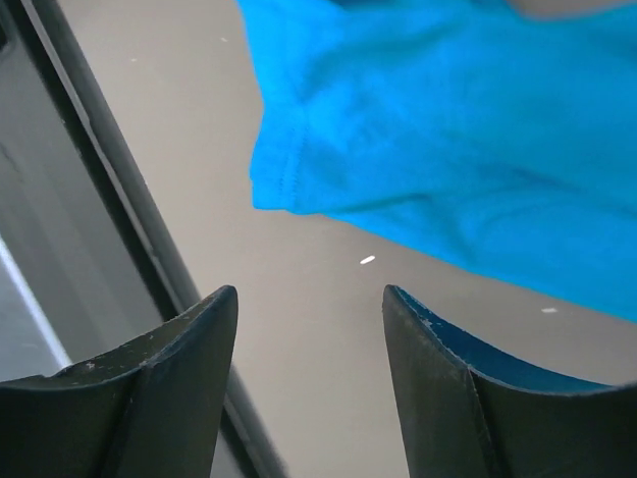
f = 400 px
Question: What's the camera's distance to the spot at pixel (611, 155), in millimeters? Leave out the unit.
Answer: 154

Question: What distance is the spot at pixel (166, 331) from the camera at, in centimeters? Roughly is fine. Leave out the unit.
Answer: 10

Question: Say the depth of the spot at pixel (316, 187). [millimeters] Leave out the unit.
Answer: 183

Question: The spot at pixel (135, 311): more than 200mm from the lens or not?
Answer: Yes.

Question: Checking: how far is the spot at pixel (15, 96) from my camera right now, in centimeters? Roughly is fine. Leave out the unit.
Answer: 26

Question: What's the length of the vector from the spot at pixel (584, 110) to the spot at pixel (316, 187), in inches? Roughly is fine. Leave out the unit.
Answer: 4

